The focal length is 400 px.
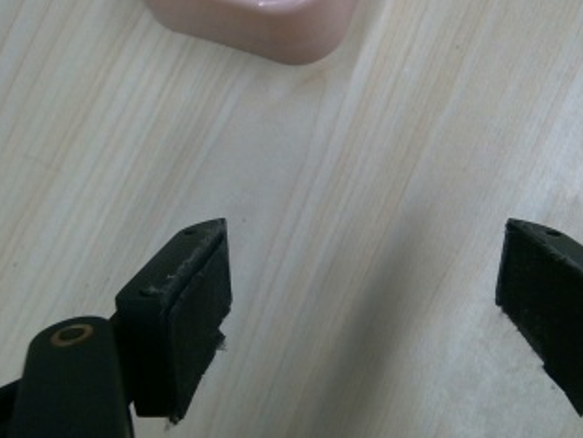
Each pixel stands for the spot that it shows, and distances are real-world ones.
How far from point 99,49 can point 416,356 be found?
0.18 m

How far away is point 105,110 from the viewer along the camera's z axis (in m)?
0.17

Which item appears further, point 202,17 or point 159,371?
point 202,17

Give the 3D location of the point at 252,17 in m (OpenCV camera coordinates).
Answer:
(-0.013, -0.067, 0.136)

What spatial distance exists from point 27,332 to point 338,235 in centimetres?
13.0

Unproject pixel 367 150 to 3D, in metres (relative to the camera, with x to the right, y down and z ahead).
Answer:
(0.029, -0.026, 0.151)

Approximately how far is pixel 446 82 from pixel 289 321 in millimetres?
108

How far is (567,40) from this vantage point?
141 millimetres

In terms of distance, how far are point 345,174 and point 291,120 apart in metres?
0.03

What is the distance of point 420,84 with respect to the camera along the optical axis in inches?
5.89

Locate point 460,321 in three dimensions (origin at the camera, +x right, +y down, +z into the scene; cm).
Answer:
(6.1, 3.7, 14.0)

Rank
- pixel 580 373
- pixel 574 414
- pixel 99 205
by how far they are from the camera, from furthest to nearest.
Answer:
1. pixel 99 205
2. pixel 574 414
3. pixel 580 373

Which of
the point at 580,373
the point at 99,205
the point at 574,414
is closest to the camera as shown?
the point at 580,373

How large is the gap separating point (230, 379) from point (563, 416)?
0.391ft

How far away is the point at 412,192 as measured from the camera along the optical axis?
0.481ft

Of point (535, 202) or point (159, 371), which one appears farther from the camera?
point (535, 202)

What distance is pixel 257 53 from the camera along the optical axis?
160 mm

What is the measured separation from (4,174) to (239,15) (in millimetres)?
119

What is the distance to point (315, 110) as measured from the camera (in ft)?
0.51

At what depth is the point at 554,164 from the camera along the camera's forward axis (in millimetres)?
138

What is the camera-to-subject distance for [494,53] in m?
0.15

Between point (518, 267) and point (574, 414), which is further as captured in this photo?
point (574, 414)

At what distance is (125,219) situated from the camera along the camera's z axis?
0.545 ft
